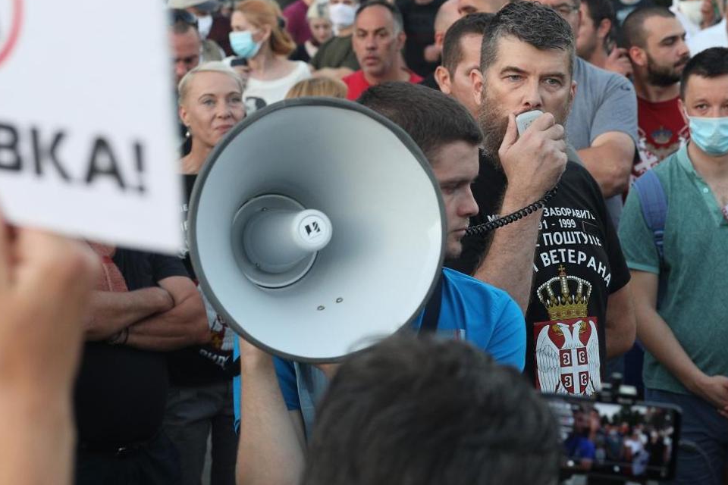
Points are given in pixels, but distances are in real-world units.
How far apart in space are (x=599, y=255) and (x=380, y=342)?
2.16m

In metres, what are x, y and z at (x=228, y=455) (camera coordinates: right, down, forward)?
(-0.46, 0.72, 4.72)

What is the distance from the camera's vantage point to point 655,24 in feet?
22.0

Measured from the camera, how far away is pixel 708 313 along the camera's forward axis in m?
4.64

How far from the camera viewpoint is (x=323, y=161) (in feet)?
8.59

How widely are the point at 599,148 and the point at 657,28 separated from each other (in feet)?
5.73

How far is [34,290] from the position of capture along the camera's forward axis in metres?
1.32

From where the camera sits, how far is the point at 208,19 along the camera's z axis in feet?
39.6

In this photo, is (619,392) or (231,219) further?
(231,219)

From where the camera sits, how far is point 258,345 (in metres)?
2.36

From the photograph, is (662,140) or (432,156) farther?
(662,140)

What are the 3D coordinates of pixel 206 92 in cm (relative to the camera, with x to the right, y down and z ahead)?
(-57, -55, 508)

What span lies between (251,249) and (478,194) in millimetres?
1285

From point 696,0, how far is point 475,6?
869cm

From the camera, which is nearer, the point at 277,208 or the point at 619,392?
the point at 619,392

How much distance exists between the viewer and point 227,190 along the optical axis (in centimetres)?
251

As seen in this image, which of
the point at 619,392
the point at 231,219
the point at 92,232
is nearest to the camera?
the point at 92,232

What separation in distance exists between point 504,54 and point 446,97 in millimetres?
1052

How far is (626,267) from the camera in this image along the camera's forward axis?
160 inches

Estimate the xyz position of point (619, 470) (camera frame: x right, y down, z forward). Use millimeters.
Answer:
(383, 342, 2119)

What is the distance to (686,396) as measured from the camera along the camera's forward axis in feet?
15.3

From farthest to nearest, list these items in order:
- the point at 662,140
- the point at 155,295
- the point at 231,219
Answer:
the point at 662,140 > the point at 155,295 > the point at 231,219

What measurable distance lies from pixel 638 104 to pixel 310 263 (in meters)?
4.22
